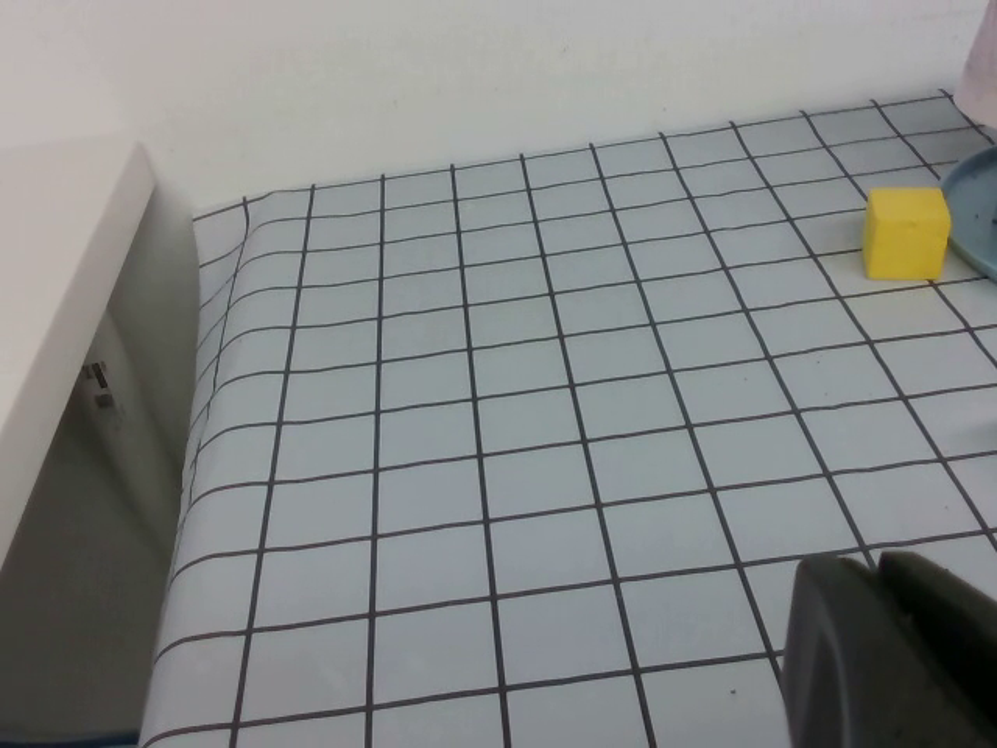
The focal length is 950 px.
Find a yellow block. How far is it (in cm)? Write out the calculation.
Pixel: (908, 222)
Opposite edges: (906, 189), (906, 279)
Span in the image = 279 - 189 = 90 px
True span ≈ 4.9 cm
Distance from the camera = focal length · true span / span in the image = 950 · 4.9 / 90 = 51.7 cm
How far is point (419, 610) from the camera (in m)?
0.386
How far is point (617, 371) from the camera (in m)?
0.491
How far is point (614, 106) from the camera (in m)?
0.681
